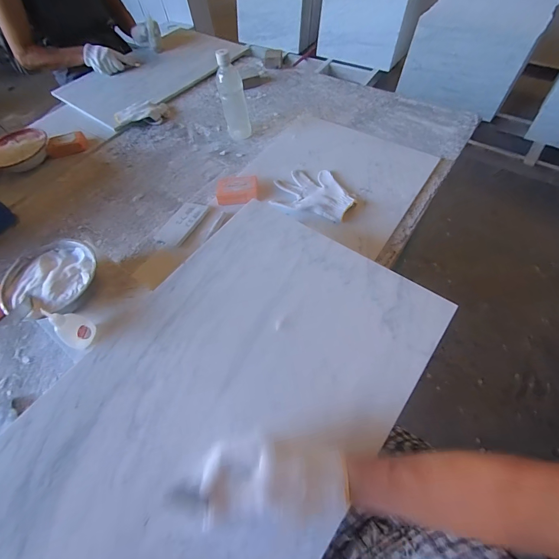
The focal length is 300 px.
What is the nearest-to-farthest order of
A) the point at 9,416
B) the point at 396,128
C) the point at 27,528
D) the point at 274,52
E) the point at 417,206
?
1. the point at 27,528
2. the point at 9,416
3. the point at 417,206
4. the point at 396,128
5. the point at 274,52

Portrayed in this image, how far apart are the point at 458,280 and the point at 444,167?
3.053 ft

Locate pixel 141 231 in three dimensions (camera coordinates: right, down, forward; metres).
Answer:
(-0.322, -0.111, 0.698)

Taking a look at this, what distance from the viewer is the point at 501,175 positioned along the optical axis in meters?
1.766

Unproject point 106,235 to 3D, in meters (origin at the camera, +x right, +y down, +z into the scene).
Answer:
(-0.402, -0.101, 0.696)

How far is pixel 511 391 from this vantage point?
47.93 inches

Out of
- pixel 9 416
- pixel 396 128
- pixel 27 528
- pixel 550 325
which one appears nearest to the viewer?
pixel 27 528

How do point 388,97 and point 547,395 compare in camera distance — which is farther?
point 547,395

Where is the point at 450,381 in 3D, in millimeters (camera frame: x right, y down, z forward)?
(685, 408, 1206)

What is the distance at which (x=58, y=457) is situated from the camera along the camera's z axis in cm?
38.3

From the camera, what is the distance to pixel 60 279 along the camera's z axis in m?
0.475

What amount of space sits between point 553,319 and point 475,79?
1.340m

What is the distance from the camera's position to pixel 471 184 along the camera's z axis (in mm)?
1782

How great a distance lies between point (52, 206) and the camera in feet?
2.473

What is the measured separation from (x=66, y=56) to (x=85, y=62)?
0.222 feet

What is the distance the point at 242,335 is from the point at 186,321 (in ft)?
0.297

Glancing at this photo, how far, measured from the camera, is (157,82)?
997 millimetres

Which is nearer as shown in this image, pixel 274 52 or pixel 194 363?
pixel 194 363

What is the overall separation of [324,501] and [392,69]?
109.59 inches

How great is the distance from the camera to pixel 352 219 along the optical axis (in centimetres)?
64.8

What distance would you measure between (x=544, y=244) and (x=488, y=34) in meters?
1.135

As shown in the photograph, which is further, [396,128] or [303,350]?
[396,128]

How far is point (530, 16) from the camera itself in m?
1.514
